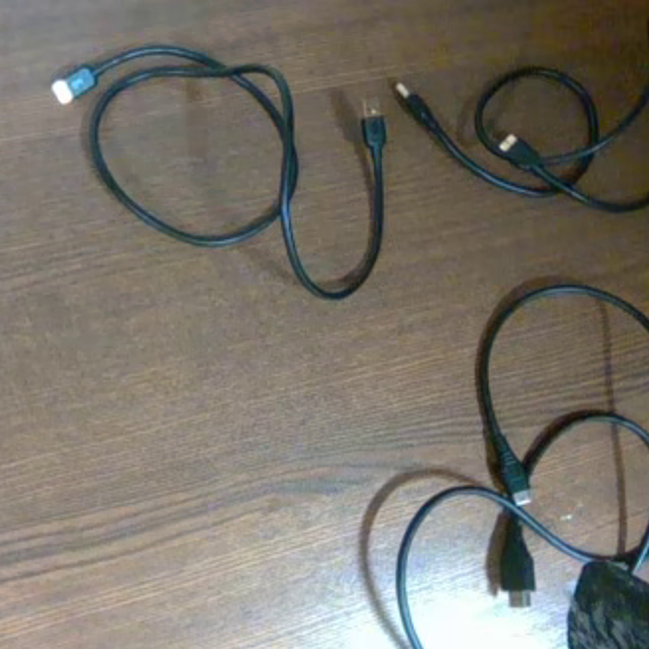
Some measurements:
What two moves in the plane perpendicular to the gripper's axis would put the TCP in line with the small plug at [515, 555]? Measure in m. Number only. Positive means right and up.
[0.163, -0.223]
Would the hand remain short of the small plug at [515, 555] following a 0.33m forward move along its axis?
no
